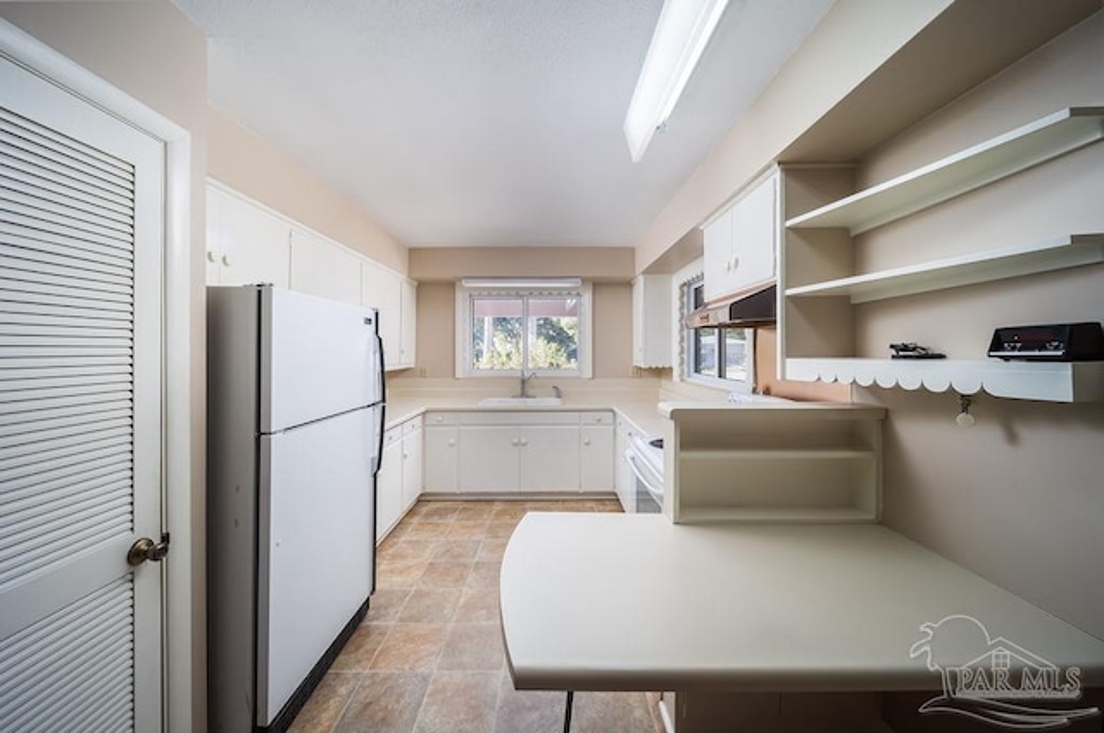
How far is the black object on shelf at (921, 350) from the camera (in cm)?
119.4
